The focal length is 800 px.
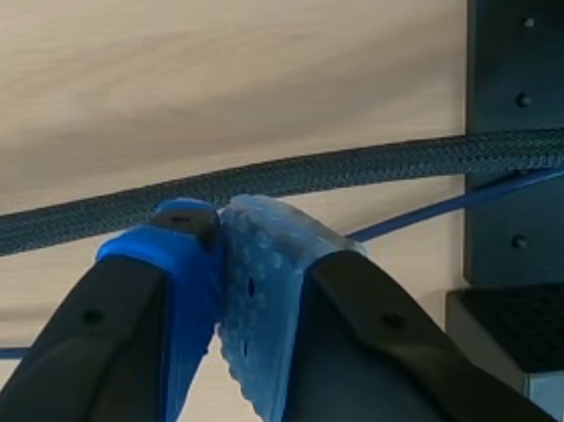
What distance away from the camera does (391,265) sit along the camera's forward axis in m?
0.360

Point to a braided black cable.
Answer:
[21,229]

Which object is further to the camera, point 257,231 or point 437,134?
point 437,134

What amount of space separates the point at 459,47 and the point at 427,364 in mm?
269

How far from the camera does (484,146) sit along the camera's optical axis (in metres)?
0.306

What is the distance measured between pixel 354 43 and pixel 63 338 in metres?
0.260

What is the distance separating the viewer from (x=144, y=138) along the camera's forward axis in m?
0.324

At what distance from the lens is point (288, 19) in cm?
32.1

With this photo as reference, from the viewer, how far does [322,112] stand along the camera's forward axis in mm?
334

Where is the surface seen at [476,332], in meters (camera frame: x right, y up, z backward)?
(0.077, -0.049, -0.338)

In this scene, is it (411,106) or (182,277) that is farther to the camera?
(411,106)

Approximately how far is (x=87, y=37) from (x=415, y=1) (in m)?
0.131

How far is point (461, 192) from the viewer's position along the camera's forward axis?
352 millimetres

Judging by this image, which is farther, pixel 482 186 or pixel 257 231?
pixel 482 186

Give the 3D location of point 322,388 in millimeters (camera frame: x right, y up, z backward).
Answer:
(5, -22, -103)

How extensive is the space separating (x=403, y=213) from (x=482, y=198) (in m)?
0.032

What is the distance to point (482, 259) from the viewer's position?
359 millimetres

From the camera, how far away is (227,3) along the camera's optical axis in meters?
0.314
